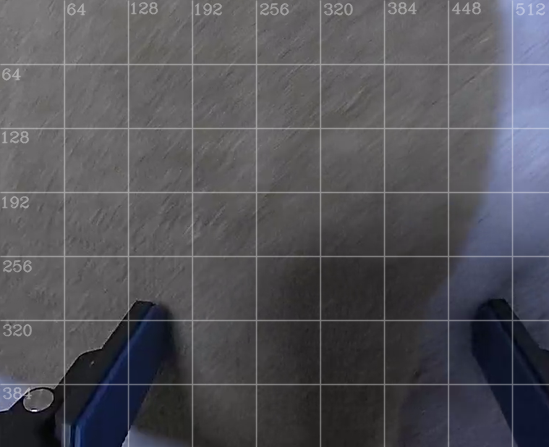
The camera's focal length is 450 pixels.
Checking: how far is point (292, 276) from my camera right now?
11.6 cm
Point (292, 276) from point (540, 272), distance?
6.6 cm
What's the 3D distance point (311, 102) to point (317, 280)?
4.6 cm
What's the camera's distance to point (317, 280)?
11.4 cm
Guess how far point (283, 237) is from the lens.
11.5 cm
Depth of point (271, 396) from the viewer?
12.1 cm
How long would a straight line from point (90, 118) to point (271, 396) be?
9.9 cm
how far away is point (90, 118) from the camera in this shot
12.9 cm
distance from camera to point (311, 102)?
11.0 cm
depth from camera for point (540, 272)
10.0 cm
